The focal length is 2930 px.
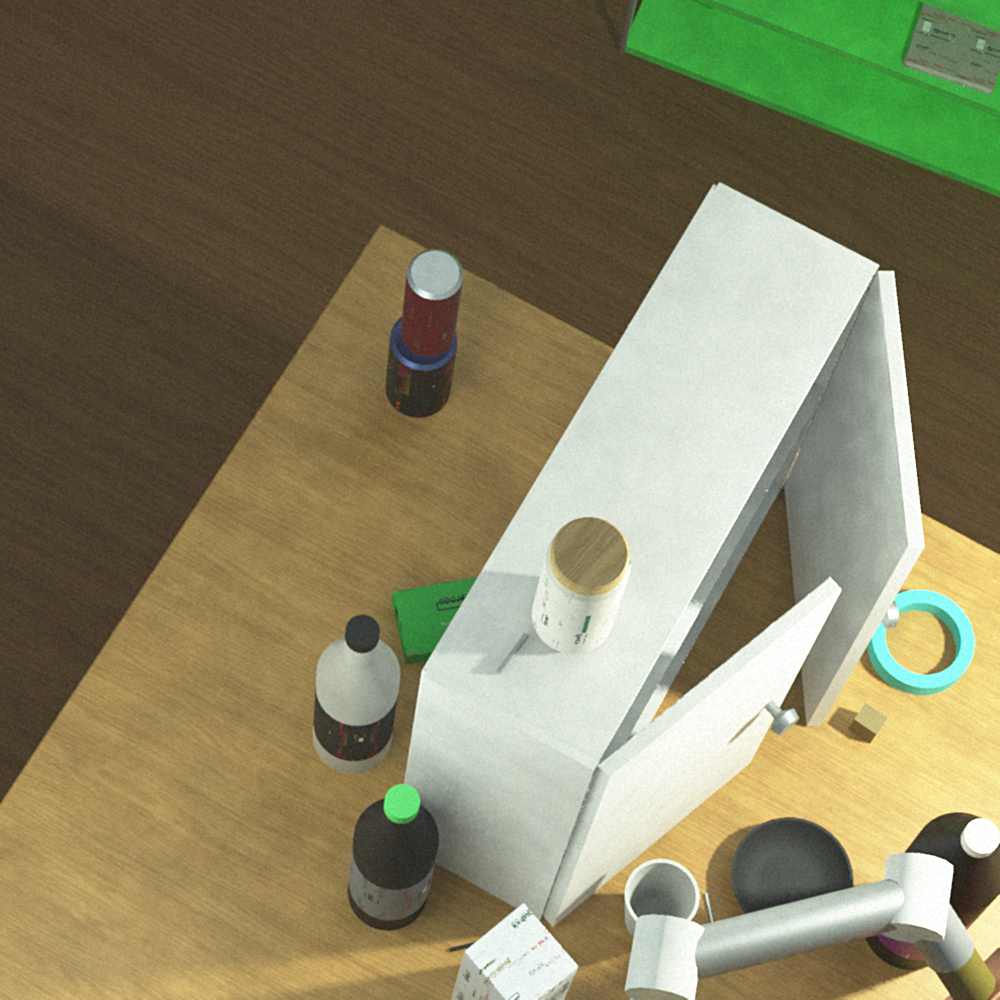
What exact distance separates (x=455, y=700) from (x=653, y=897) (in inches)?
20.33

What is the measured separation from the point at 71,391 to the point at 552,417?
960 mm

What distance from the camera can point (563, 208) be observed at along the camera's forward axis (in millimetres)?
3869

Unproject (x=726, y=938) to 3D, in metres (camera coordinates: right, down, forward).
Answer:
(0.185, 0.358, 2.387)

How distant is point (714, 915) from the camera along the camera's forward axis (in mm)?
2782

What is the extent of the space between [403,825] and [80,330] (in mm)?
1413

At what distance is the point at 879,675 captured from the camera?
9.471 ft

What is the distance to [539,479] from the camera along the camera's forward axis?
2.41 meters

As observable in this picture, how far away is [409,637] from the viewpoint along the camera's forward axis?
9.307ft

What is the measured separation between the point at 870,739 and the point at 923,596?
0.16 m

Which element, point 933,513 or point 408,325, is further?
point 933,513

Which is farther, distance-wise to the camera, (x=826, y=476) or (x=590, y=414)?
(x=826, y=476)

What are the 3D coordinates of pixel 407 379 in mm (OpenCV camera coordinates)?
(-91, -118, 2871)

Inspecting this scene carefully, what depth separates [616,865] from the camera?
2739 millimetres

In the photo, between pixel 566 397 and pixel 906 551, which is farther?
pixel 566 397

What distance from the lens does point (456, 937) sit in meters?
2.75

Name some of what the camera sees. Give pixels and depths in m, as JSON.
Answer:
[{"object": "bottle", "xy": [355, 698], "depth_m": 2.622}, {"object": "bowl", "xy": [788, 864], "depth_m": 2.802}]

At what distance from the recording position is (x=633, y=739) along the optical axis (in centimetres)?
233.2
